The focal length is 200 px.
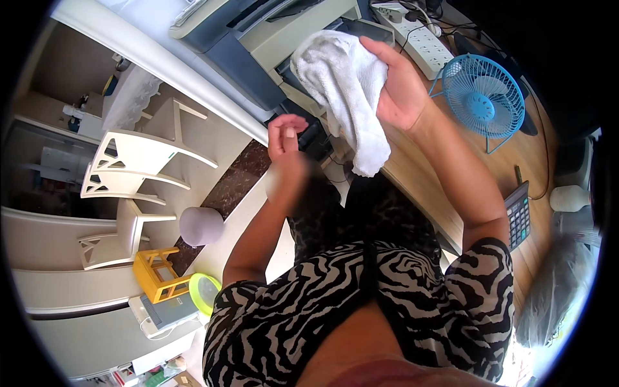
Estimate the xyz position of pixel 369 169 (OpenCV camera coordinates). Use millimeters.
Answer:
(101, -27, 289)

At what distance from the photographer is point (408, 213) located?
50.8cm

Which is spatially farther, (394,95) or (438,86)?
(438,86)

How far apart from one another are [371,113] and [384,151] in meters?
0.077

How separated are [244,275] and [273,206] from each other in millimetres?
168

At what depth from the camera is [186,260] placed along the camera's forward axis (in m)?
1.440

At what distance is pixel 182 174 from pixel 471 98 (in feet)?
6.204

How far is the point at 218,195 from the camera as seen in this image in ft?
4.525

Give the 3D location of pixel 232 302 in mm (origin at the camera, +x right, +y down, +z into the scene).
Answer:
(-106, 172, 246)

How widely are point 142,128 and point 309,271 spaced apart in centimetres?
179.9

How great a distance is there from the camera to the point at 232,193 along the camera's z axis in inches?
53.57

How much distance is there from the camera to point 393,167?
362mm

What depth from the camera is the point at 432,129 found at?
0.665ft

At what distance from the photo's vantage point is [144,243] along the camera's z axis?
1.584 meters

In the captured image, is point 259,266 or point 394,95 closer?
point 394,95

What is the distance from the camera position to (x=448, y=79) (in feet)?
0.824

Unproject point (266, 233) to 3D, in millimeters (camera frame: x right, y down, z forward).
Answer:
(-72, 91, 381)

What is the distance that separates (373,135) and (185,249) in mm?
1763

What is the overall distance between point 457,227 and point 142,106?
209.0cm

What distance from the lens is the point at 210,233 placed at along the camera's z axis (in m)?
1.190
